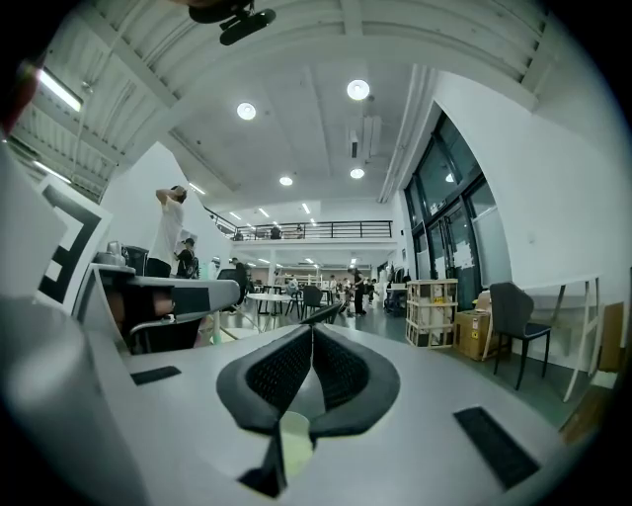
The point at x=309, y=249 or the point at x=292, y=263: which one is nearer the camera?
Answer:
the point at x=309, y=249
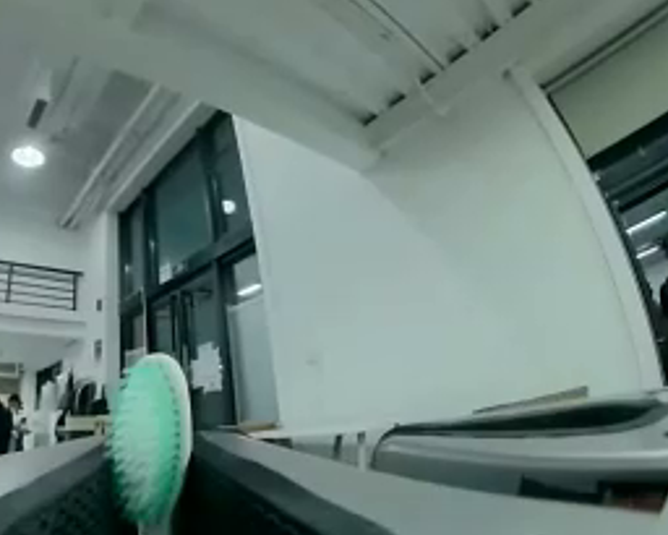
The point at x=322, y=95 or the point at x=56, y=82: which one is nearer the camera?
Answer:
the point at x=322, y=95
